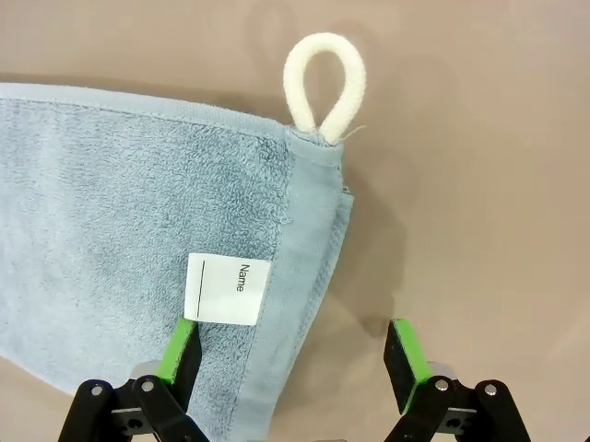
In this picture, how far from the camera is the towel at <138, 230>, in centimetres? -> 13.0 centimetres
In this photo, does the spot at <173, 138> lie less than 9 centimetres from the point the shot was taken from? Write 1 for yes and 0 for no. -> 0
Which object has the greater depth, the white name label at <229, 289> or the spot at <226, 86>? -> the white name label at <229, 289>
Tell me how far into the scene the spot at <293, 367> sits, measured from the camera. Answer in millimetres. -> 154 millimetres
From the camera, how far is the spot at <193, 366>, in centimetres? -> 11.6 centimetres
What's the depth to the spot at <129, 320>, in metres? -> 0.144 metres
